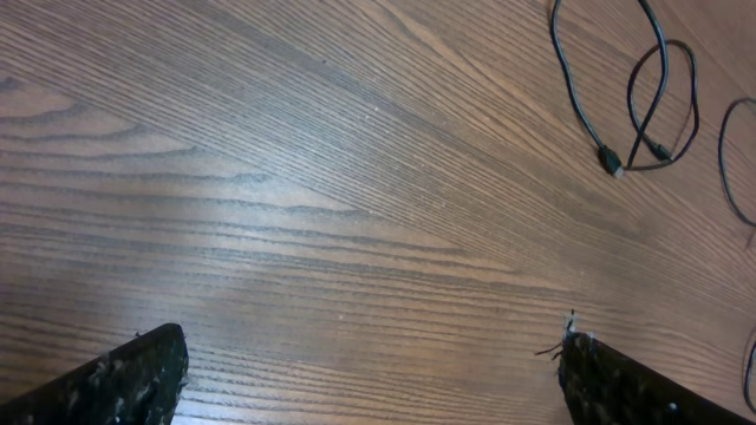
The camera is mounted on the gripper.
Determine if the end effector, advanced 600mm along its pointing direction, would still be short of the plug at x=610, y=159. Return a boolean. false
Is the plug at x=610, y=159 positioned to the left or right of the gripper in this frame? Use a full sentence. To grasp the plug at x=610, y=159, the jaws have to slide right.
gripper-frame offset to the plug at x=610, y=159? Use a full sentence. The hand-frame displacement from the fingertips to the plug at x=610, y=159 is 251mm right, 58mm down and 328mm forward.
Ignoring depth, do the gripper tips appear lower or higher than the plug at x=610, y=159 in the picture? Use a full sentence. The gripper tips are lower in the picture.
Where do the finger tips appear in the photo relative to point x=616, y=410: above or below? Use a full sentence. In the photo, the finger tips are above point x=616, y=410.
